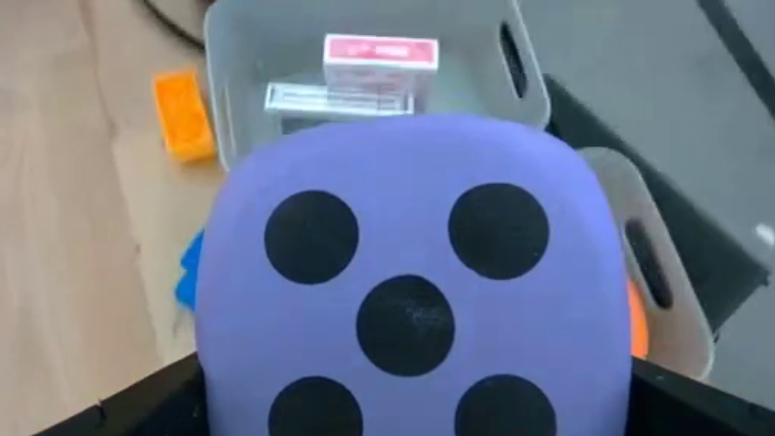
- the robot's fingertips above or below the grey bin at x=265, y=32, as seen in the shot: below
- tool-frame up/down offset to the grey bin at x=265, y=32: 0.096 metres up
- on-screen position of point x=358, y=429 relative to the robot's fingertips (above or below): below
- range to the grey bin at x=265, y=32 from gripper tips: 0.306 metres
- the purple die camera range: 0.082 metres
